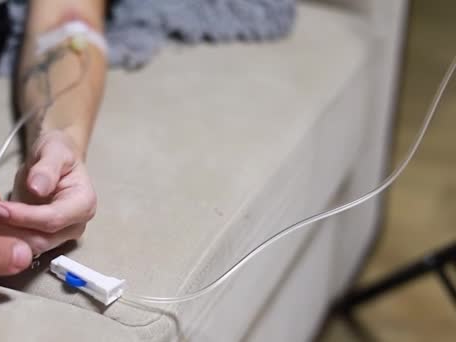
camera depth of the white plastic tubing clip: 812 millimeters
depth to the surface at column 40, row 6: 1108 millimeters
the surface at column 40, row 6 to the white plastic tubing clip at column 88, row 280 dist: 398 millimeters
